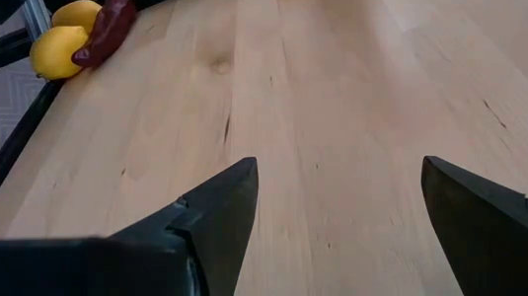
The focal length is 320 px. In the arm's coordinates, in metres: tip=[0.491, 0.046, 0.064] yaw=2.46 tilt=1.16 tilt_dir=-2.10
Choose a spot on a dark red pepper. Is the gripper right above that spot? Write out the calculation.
Dark red pepper: pixel (116, 16)
Where the gripper would land: (374, 243)
Error right in the image ~ -0.264 m
Error up in the image ~ 0.298 m
Image right, in the arm's axes = (cos(yaw), sin(yaw)) = (cos(2.46), sin(2.46)) = (-0.777, 0.630)
Image up, in the arm's axes = (-sin(yaw), cos(yaw)) = (-0.630, -0.777)
Move = error right * image right + error up * image up = -0.264 * (-0.777, 0.630) + 0.298 * (-0.630, -0.777) = (0.017, -0.398) m
Goal = tip + move = (0.491, 0.046) + (0.017, -0.398) = (0.508, -0.352) m
Distance to move = sqrt(0.017**2 + (-0.398)**2) = 0.398 m
Lined up (within 0.02 m)? 0.398 >= 0.02, so no
